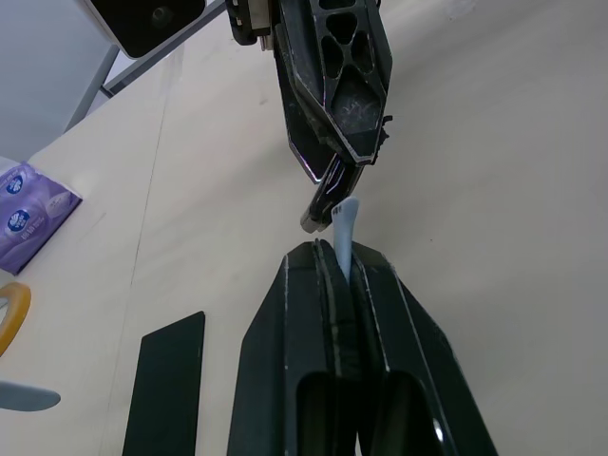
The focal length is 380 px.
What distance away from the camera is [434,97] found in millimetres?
233

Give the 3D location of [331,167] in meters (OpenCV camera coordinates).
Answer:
(0.008, -0.015, 0.099)

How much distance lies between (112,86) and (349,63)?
96.8 cm

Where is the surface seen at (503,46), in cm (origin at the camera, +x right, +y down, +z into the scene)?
(12.5, -11.1, 22.7)

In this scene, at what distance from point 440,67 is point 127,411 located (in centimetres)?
29.6

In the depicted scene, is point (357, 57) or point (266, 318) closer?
point (266, 318)

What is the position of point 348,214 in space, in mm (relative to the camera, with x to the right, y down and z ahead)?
(10, -2, 82)

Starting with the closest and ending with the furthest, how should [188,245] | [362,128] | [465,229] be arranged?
[362,128], [465,229], [188,245]

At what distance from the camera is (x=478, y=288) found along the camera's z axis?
0.154 m

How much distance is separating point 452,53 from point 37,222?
1.534 feet

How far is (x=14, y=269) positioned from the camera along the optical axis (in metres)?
0.433

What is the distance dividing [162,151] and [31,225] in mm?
180

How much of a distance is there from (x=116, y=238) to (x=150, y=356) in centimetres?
16.2

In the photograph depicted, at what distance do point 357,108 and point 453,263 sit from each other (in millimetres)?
101

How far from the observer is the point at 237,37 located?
0.140m

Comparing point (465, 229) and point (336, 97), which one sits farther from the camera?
point (465, 229)

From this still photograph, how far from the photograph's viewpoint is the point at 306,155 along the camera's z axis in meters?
0.116

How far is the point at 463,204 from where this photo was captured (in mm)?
179

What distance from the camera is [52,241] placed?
0.442 metres

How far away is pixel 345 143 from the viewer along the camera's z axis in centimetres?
9.1

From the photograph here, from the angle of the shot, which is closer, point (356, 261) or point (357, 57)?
point (356, 261)

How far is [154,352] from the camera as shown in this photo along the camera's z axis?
0.240 m

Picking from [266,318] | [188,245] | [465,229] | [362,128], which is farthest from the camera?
[188,245]
